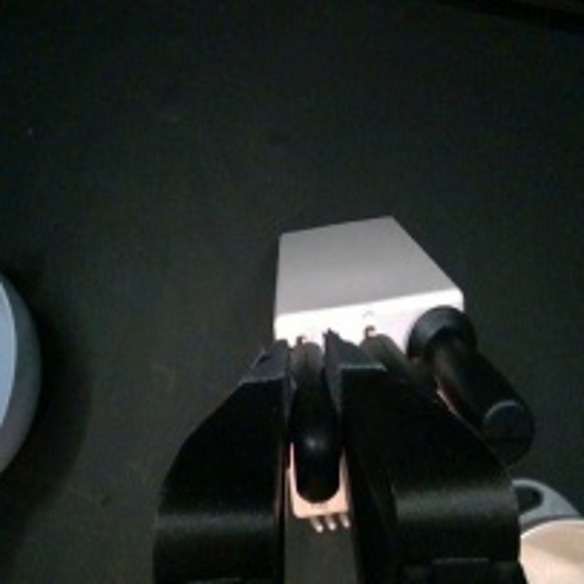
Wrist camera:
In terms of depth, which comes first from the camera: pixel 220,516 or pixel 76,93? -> pixel 220,516
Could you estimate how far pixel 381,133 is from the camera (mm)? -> 329
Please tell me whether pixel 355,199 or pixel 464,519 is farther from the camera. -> pixel 355,199
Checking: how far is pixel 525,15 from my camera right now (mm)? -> 337
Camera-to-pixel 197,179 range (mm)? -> 338
